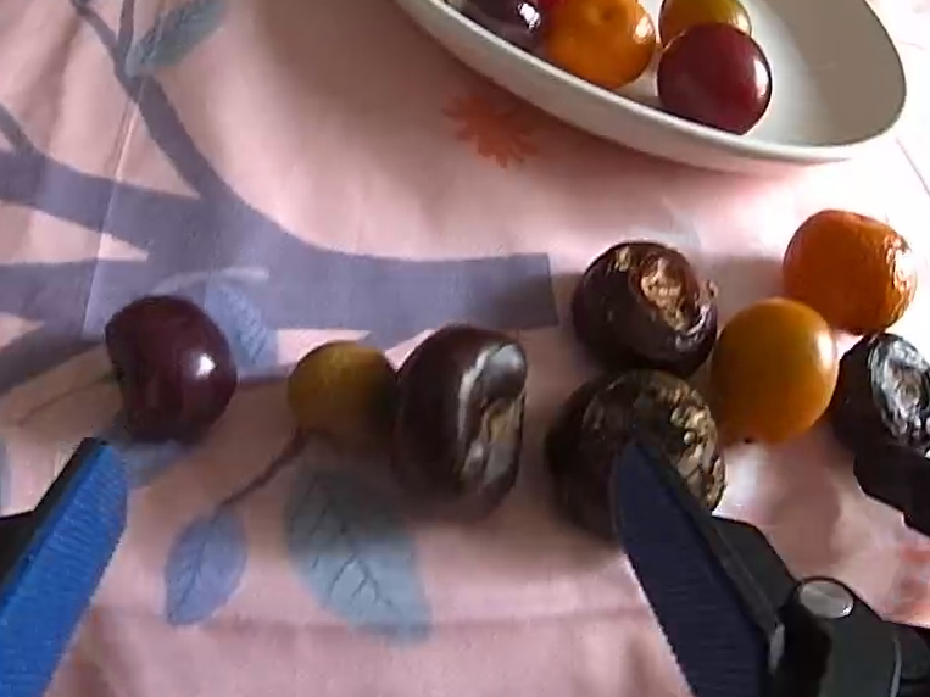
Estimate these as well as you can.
If the photo were rotated a quarter turn counterclockwise, would the dark fruit @ (172, 360) end up nearer the top or bottom?
bottom
If this photo were flipped top-to-bottom, on which side of centre would the white plate @ (836, 63) be: left or right?
right
